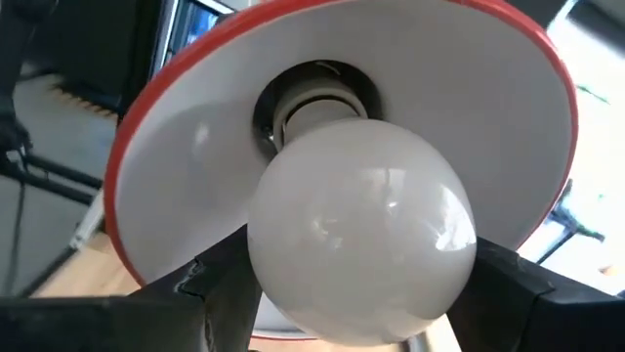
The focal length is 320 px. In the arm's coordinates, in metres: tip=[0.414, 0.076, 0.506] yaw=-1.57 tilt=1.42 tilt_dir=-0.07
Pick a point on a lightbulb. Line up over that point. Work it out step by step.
Lightbulb: pixel (363, 228)
Where the gripper would land: below the picture
Error right in the picture ~ -0.012 m
Error up in the picture ~ -0.031 m (as if seen from straight overhead; perspective puts the point's pixel above the landing spot)
Picture right, in the arm's axes = (cos(yaw), sin(yaw)) = (cos(-1.57), sin(-1.57)) = (0.001, -1.000)
Picture up, in the arm's axes = (-sin(yaw), cos(yaw)) = (1.000, 0.001)
Move = error right * picture right + error up * picture up = -0.012 * (0.001, -1.000) + (-0.031) * (1.000, 0.001) = (-0.031, 0.012) m
Target = tip + move = (0.414, 0.076) + (-0.031, 0.012) = (0.383, 0.088) m
Distance to move = sqrt((-0.031)**2 + 0.012**2) = 0.033 m
Already lined up (within 0.02 m)? 0.033 >= 0.02, so no
